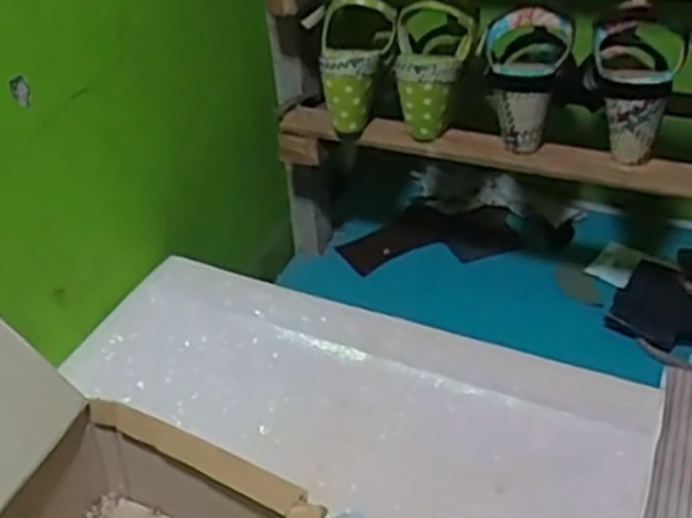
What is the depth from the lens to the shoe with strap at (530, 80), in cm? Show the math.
Edge pixels: (553, 10), (508, 150)
True size parallel to the image plane ≈ 14.1 cm
Size in pixels = sqrt((553 - 508)^2 + (150 - 10)^2) = 147 px
Focal length ≈ 840 px
Depth = focal length * true size / size in pixels = 840 * 14.1 / 147 = 80.6 cm
